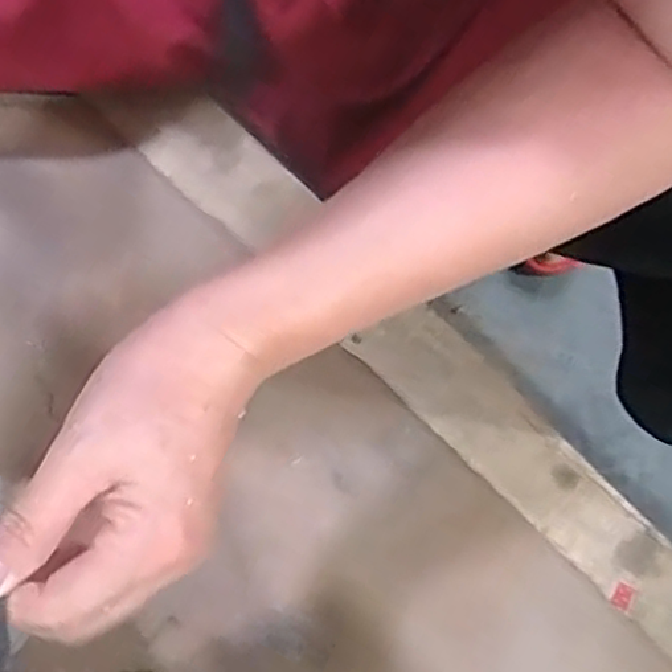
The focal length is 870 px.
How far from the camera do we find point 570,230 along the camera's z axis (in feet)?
1.070

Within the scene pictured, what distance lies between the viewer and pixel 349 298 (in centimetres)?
30.5

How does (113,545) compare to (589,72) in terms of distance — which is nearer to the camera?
(113,545)

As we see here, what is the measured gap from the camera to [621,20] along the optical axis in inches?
11.87

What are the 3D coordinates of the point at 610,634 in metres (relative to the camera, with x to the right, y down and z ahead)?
(0.170, 0.185, 0.539)

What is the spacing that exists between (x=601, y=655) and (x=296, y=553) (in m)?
0.198

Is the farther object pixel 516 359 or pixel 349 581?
pixel 516 359

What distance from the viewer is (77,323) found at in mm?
562

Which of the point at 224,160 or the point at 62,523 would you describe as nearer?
the point at 62,523

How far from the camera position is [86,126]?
0.625 metres

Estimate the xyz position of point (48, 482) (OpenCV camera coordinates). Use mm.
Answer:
(-91, 46, 271)

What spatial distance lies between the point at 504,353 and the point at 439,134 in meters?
0.459

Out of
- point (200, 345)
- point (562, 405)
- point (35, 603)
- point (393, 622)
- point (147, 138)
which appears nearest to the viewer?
point (35, 603)

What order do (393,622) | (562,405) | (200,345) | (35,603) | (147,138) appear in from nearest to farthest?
(35,603)
(200,345)
(393,622)
(147,138)
(562,405)

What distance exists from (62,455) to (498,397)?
14.36 inches

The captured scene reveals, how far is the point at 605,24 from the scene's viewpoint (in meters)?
0.304

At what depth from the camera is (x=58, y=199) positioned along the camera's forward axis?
601mm

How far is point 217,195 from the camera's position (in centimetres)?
62.3

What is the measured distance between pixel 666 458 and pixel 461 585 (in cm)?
27.2

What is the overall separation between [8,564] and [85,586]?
1.04 inches

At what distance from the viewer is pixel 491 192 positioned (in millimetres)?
300

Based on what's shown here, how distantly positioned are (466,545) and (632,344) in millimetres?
173

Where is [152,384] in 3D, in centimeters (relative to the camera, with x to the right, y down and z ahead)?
(-6.1, 1.6, 28.4)
